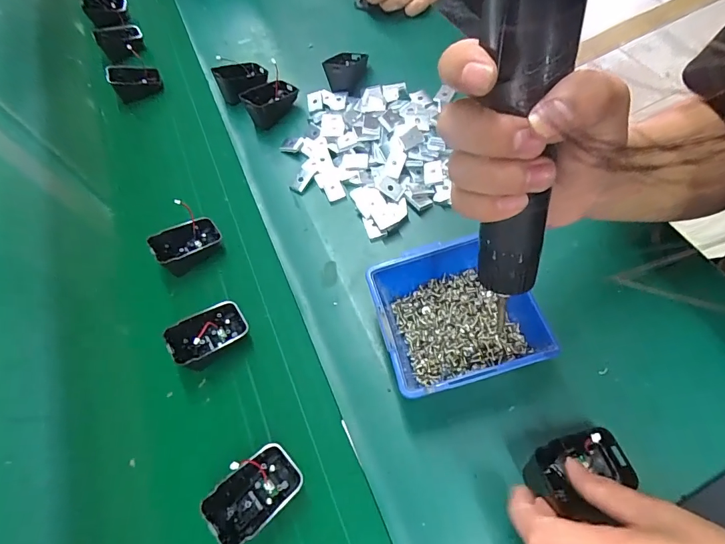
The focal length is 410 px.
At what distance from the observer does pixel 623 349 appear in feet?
1.094

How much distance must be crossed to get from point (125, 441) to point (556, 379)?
0.377 m

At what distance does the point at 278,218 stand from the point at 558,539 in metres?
0.363

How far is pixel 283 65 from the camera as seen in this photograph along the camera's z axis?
1.901ft

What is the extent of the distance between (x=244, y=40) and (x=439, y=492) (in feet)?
2.181

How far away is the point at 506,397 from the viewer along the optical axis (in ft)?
1.093

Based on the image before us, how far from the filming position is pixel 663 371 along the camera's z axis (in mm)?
323

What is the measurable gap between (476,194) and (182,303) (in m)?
0.345

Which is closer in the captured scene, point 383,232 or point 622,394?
point 622,394

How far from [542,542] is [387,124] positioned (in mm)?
390

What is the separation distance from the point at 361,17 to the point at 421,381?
52.7 centimetres

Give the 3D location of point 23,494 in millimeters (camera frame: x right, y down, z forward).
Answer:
(-303, 199, 373)

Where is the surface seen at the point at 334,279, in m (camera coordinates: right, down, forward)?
(-0.028, 0.007, 0.411)

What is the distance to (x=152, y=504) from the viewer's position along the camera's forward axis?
0.345 m

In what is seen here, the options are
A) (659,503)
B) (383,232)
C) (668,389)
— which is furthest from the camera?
(383,232)

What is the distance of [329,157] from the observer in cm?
47.4

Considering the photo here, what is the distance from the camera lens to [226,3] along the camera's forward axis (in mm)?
682

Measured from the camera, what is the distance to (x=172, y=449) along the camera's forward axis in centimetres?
36.2

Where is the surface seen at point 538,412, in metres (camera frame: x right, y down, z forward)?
(0.139, 0.111, 0.326)

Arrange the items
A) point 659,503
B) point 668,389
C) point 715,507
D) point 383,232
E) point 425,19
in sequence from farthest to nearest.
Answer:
point 425,19, point 383,232, point 668,389, point 715,507, point 659,503

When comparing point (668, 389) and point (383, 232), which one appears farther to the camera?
point (383, 232)

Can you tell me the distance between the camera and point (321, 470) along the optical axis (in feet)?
1.144
